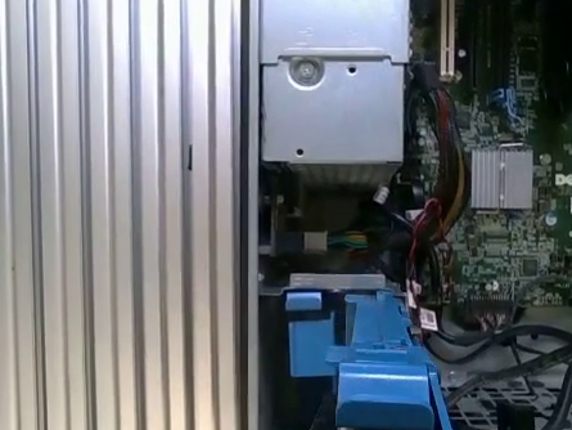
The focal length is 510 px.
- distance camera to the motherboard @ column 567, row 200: 35.2 centimeters.
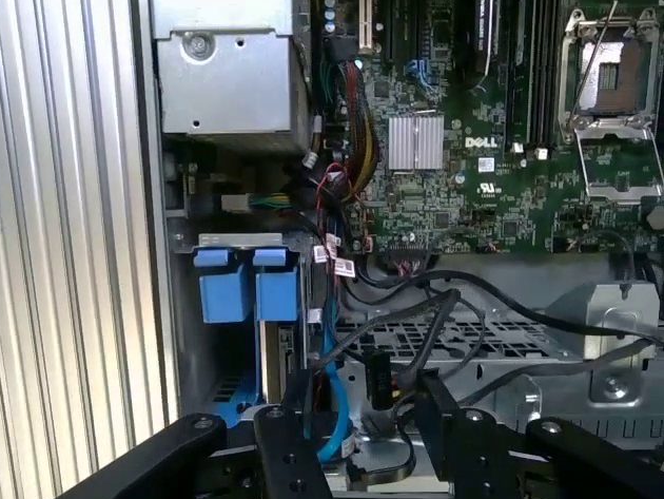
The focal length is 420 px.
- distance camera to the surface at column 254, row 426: 11.1 centimeters.
